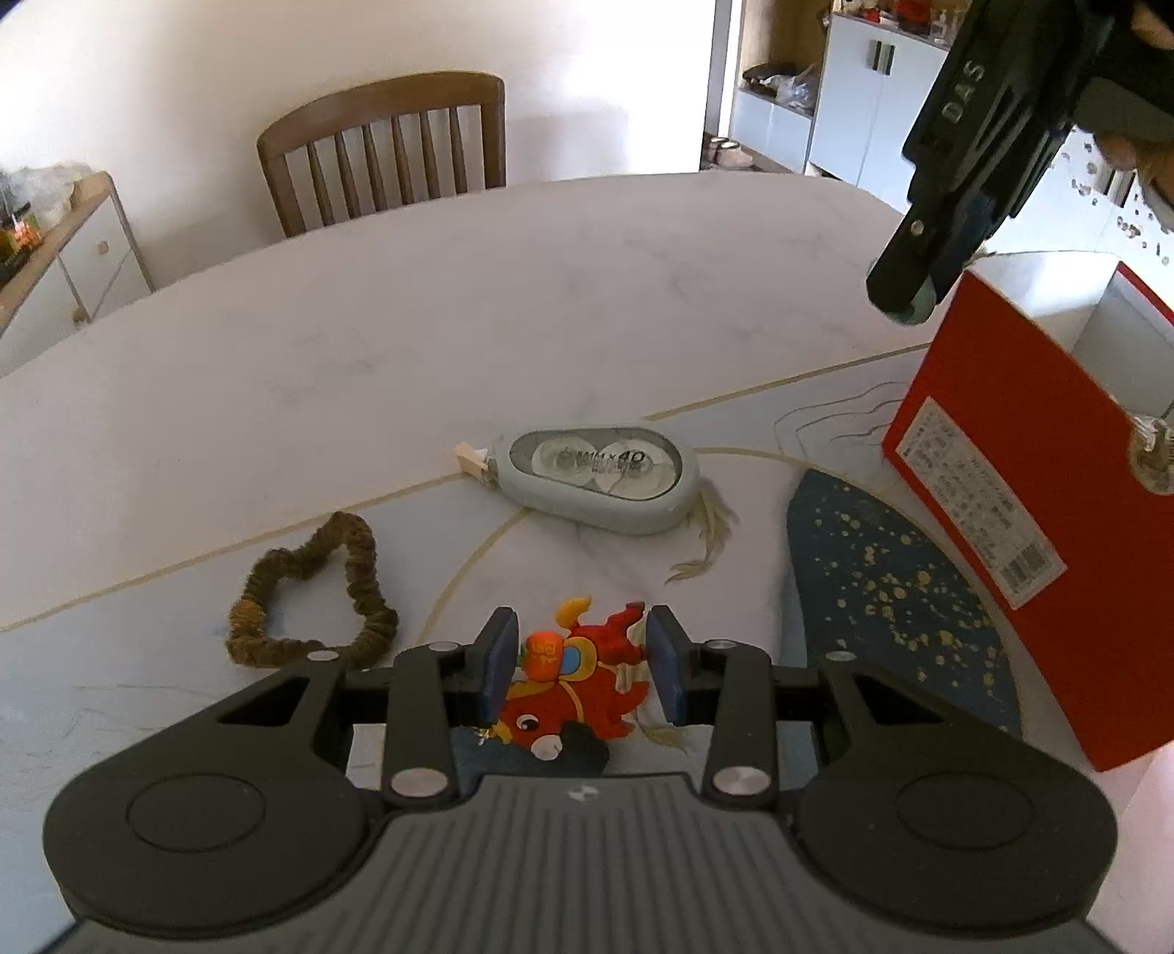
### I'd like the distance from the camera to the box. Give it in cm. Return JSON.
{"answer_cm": 16.9}

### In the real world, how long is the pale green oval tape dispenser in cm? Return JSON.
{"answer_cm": 8.2}

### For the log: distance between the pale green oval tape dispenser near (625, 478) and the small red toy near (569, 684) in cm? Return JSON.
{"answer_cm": 9.7}

